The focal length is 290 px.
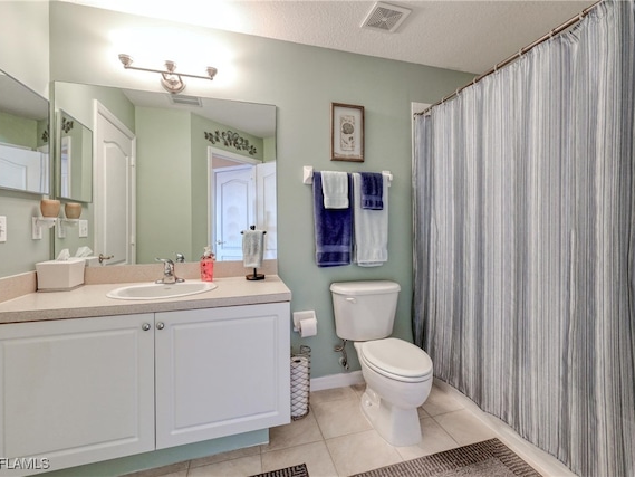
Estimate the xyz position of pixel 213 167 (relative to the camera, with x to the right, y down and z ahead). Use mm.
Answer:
(-672, -466, 1915)

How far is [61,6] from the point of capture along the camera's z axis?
1.68m

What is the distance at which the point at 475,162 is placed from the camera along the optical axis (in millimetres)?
1595

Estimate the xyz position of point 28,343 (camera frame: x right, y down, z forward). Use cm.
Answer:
(-113, 41, 118)

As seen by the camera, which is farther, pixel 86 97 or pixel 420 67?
pixel 420 67

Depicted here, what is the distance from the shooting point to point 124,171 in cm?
178

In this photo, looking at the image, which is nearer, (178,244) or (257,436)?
(257,436)

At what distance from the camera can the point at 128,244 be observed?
179cm

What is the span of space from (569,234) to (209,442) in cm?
191

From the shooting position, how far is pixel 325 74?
2048 mm

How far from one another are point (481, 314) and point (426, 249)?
608mm

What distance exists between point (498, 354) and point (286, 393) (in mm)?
1108

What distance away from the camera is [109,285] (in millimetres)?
1676

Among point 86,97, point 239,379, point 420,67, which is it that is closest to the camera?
point 239,379

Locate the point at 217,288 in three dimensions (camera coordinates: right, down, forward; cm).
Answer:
(-54, 27, 159)

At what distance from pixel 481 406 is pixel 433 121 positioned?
1804 millimetres

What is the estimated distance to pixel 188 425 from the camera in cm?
136

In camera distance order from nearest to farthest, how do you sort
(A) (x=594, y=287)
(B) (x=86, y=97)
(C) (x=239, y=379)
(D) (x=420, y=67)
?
(A) (x=594, y=287) → (C) (x=239, y=379) → (B) (x=86, y=97) → (D) (x=420, y=67)

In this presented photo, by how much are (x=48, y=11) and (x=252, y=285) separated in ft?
6.18

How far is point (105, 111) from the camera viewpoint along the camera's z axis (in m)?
1.75

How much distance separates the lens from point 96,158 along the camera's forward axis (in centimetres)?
173

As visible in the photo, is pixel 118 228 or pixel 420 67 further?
pixel 420 67

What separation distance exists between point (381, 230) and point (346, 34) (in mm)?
1322
